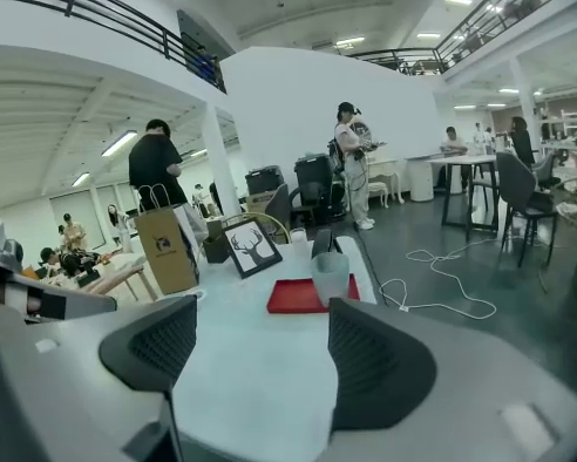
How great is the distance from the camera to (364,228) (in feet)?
7.263

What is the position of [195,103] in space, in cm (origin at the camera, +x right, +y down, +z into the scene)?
(-145.3, -204.0, 217.9)

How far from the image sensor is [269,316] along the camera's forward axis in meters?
0.372

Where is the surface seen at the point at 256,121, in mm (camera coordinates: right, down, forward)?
(-573, -2082, 2958)

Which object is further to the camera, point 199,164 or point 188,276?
point 199,164

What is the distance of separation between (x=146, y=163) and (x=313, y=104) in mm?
2825

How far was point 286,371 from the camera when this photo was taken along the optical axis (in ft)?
0.811

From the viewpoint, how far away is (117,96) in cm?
132.5

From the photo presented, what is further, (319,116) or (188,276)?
(319,116)

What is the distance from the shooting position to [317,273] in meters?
0.338

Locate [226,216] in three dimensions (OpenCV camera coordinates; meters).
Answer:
(-1.031, -0.240, 2.850)

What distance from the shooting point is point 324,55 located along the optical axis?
2316 mm

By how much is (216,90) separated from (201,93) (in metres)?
0.607

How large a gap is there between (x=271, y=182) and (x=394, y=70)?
9.864ft

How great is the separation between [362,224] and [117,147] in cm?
446.3

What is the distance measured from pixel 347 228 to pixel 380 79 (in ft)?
8.779

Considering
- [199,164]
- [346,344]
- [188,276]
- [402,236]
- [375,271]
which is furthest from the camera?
[199,164]

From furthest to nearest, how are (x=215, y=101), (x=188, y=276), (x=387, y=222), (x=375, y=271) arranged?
(x=215, y=101), (x=387, y=222), (x=375, y=271), (x=188, y=276)

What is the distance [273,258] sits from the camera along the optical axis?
59.0 centimetres

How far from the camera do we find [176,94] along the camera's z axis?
172.1cm

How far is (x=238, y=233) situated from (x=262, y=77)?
354.1cm

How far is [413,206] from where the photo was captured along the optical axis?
2.497 meters
